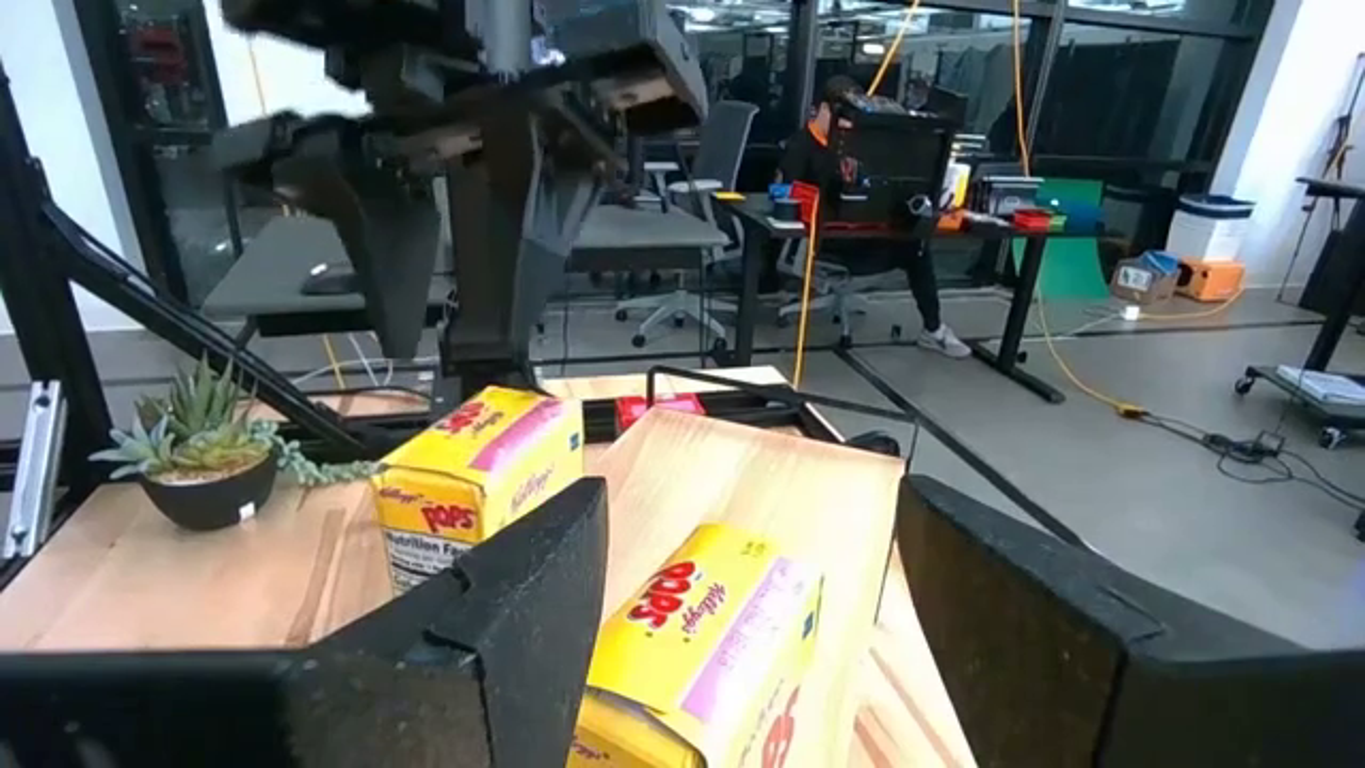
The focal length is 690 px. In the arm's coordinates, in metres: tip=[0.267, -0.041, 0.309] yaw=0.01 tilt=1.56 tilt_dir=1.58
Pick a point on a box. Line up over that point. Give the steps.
Box: at (709, 641)
Where the gripper would land: (734, 752)
Offset right in the picture ≈ -0.005 m
Offset up in the picture ≈ 0.025 m
Picture right, in the arm's axes = (cos(yaw), sin(yaw)) = (cos(0.01), sin(0.01)) = (1.000, 0.010)
Picture up, in the arm's axes = (-sin(yaw), cos(yaw)) = (-0.010, 1.000)
Move = offset right × picture right + offset up × picture up = -0.005 × (1.000, 0.010) + 0.025 × (-0.010, 1.000) = (-0.005, 0.025) m
New position = tip + move = (0.267, -0.041) + (-0.005, 0.025) = (0.262, -0.016) m
Distance to move = √((-0.005)² + 0.025²) = 0.025 m
Lined up already (within 0.02 m)? 0.025 ≥ 0.02, so no
